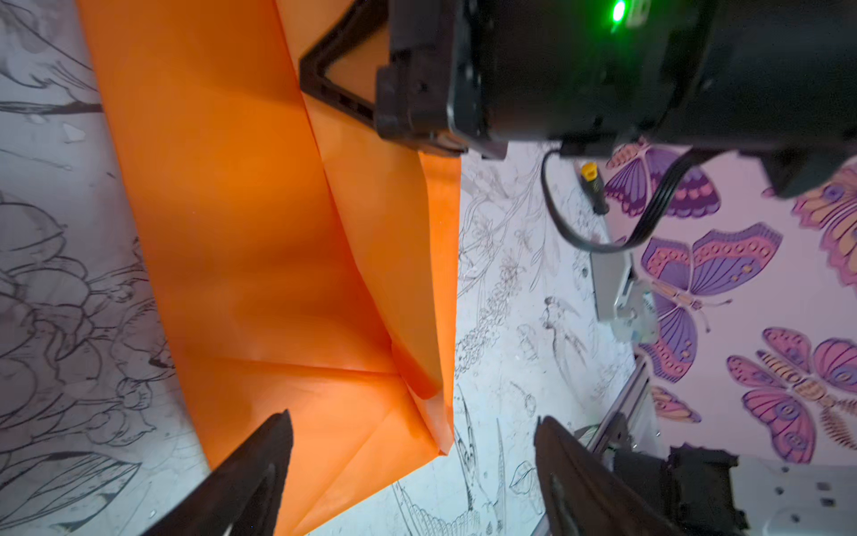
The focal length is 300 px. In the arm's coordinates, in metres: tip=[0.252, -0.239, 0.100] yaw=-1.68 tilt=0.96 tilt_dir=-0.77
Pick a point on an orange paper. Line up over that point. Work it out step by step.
Orange paper: at (299, 220)
Where the gripper would land: (300, 399)
Error right in the image ~ -0.011 m
Error up in the image ~ 0.086 m
Image right, in the arm's axes = (cos(yaw), sin(yaw)) = (cos(-1.68), sin(-1.68)) = (-0.109, -0.994)
Image up, in the arm's axes = (-sin(yaw), cos(yaw)) = (0.994, -0.109)
Move = error right * image right + error up * image up = -0.011 * (-0.109, -0.994) + 0.086 * (0.994, -0.109) = (0.087, 0.002) m
New position = tip + move = (0.252, -0.239) + (0.087, 0.002) = (0.339, -0.237) m
Distance to move = sqrt(0.087**2 + 0.002**2) = 0.087 m
Already lined up (within 0.02 m)? 0.087 >= 0.02, so no
